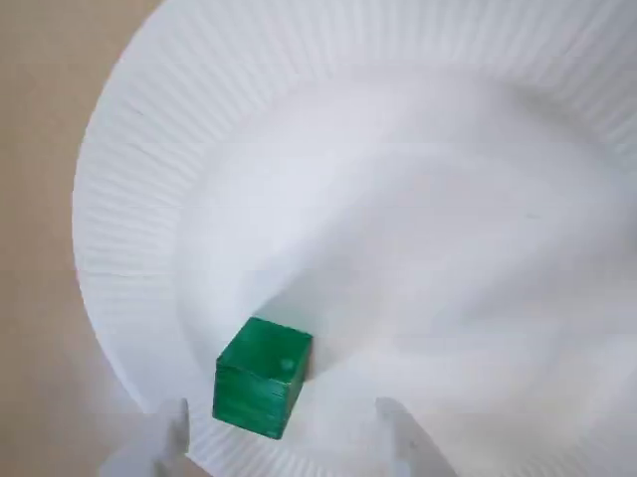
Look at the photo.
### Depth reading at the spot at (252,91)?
0.088 meters

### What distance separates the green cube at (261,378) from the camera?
0.093 meters

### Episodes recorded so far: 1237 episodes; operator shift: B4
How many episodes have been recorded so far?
So far, 1237 episodes have been recorded.

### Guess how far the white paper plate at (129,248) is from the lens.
0.109 meters

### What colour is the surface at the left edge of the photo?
The surface at the left edge is light brown.

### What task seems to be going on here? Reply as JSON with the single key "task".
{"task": "picking up a green cube from a paper plate or placing it there"}

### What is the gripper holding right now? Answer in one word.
Nothing

